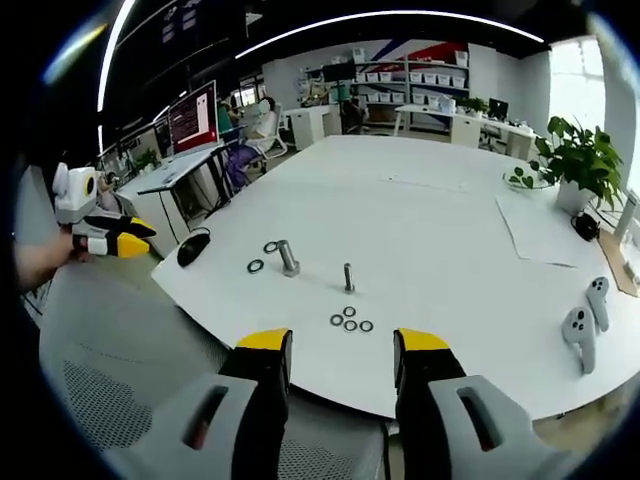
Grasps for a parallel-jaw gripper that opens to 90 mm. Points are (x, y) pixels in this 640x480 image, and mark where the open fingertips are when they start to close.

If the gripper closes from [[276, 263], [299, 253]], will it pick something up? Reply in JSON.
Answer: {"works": true}

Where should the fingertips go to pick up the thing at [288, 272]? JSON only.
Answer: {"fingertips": [[272, 259], [301, 253]]}

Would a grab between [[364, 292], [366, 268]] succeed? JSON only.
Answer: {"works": false, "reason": "misses"}

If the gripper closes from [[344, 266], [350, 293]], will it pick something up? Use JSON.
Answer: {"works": true}

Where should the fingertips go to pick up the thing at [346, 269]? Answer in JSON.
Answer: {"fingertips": [[338, 273], [359, 285]]}

